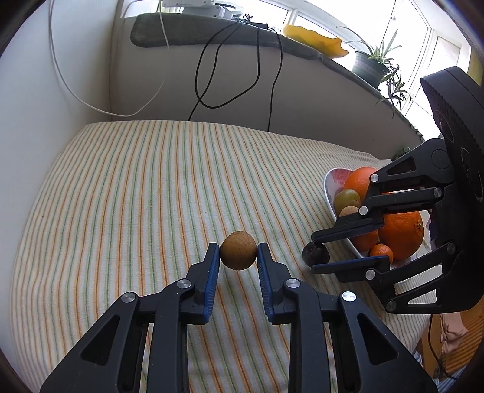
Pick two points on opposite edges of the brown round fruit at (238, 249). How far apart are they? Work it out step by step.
Physical size: about 2.6 cm
Edge pixels: (238, 231), (238, 270)
Apparent size = 270 - 231 = 39 px
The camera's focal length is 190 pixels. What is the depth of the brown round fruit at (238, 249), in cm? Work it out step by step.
Depth = focal length * physical size / apparent size = 190 * 2.6 / 39 = 12.7 cm
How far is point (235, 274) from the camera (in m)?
0.137
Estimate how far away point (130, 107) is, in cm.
33.0
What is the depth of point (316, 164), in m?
0.285
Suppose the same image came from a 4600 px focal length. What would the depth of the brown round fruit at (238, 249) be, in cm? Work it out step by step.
Depth = focal length * physical size / apparent size = 4600 * 2.6 / 39 = 306.7 cm
